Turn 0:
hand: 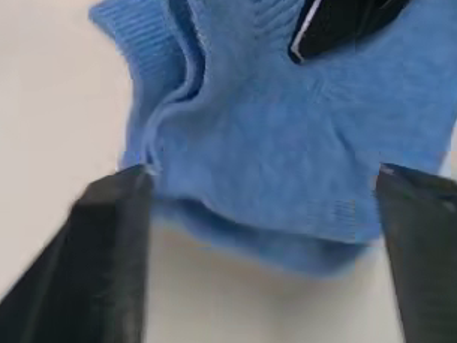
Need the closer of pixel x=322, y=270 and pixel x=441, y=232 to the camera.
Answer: Pixel x=441, y=232
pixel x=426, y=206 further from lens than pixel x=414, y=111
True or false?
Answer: False
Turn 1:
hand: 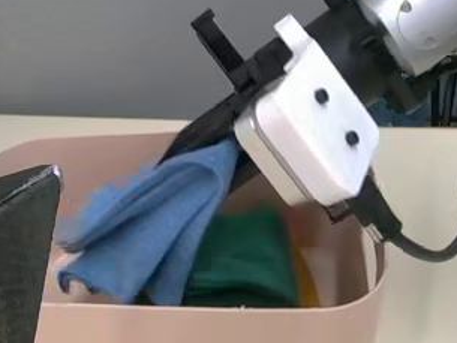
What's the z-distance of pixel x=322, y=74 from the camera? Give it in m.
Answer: 0.225 metres
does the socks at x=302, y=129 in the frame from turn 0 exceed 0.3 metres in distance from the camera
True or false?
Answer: False
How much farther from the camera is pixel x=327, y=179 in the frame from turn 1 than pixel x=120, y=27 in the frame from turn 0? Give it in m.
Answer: 0.083 metres
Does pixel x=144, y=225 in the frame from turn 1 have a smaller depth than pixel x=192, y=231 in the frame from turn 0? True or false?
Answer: False
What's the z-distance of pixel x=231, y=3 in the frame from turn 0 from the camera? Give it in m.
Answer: 0.138 metres
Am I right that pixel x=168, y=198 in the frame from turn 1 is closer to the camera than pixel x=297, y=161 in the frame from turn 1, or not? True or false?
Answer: False
